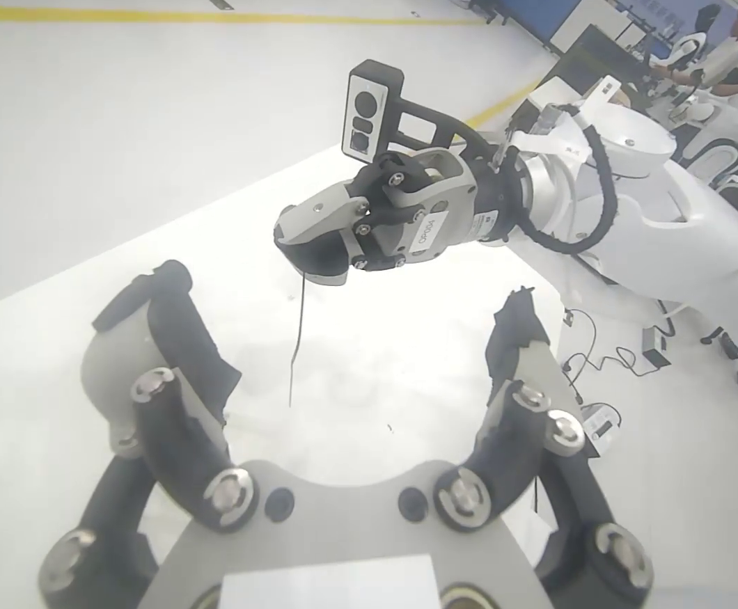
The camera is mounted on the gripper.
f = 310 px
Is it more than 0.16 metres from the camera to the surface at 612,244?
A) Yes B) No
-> A) Yes
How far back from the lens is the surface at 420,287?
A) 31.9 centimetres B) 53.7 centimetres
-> B) 53.7 centimetres
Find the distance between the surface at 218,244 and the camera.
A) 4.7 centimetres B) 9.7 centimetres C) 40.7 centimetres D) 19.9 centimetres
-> C) 40.7 centimetres
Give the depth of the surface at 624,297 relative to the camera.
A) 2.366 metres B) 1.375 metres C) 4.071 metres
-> A) 2.366 metres
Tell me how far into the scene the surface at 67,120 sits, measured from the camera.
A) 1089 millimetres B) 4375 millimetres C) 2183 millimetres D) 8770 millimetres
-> A) 1089 millimetres
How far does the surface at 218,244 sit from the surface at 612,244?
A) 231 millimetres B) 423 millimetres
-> B) 423 millimetres
